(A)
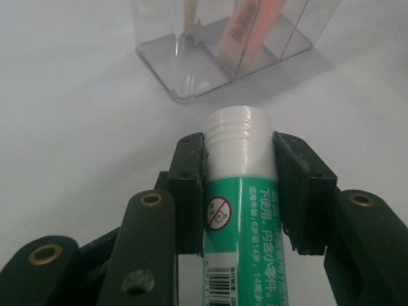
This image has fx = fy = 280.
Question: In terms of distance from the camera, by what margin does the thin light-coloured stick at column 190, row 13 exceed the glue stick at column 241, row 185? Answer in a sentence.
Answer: The thin light-coloured stick at column 190, row 13 is 0.040 meters farther back.

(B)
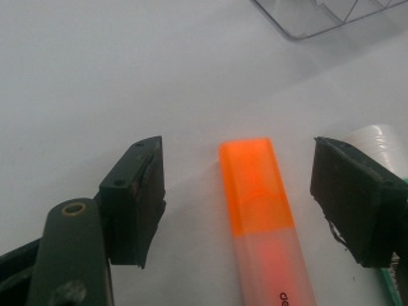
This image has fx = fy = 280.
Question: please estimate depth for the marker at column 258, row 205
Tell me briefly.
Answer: Maybe 0.107 meters.

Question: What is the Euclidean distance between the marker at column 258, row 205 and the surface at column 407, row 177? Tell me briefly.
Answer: Best guess: 0.061 meters.

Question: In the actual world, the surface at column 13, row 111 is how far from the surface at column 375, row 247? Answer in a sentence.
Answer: It's about 0.160 meters.

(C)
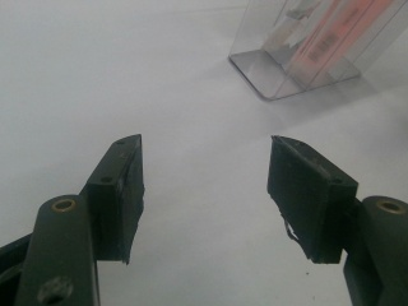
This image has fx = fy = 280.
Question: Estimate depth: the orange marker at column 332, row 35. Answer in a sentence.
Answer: I'd say 0.186 meters.

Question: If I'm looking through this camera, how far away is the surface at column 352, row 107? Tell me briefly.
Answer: Around 0.247 meters.

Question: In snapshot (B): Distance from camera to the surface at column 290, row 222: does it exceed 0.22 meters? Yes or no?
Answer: No

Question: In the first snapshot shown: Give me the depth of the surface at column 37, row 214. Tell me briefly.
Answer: Roughly 0.126 meters.

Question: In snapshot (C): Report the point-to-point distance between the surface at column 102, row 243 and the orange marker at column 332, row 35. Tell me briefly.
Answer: 0.187 meters or so.

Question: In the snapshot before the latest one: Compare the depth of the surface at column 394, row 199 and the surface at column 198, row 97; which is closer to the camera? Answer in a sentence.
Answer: The surface at column 394, row 199 is the nearer one.

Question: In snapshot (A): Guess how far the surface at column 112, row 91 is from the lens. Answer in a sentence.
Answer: It's 0.168 meters away.

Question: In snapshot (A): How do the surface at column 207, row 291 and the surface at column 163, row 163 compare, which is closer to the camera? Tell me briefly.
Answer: Closer: the surface at column 207, row 291

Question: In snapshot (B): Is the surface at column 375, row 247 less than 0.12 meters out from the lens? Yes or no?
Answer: Yes

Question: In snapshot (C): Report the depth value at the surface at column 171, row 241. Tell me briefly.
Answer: Maybe 0.140 meters.

